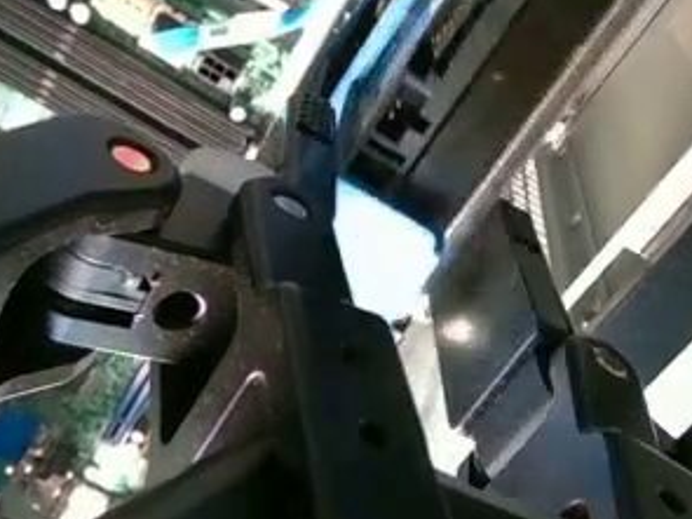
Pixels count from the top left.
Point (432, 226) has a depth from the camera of 15.3 centimetres.
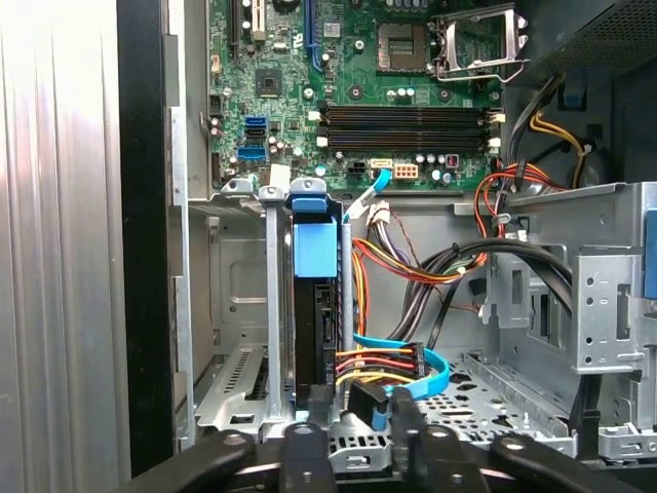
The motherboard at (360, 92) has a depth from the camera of 33.8 centimetres.
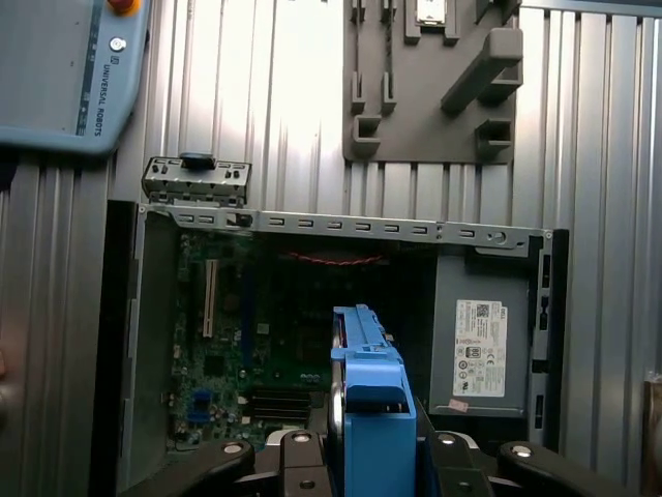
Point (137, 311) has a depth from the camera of 31.1 centimetres.
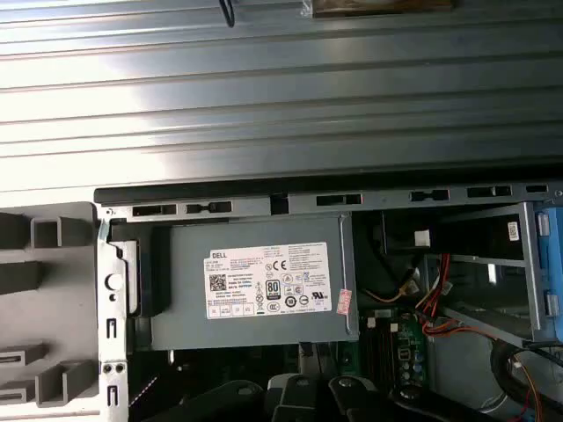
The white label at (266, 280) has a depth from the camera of 21.7 centimetres.
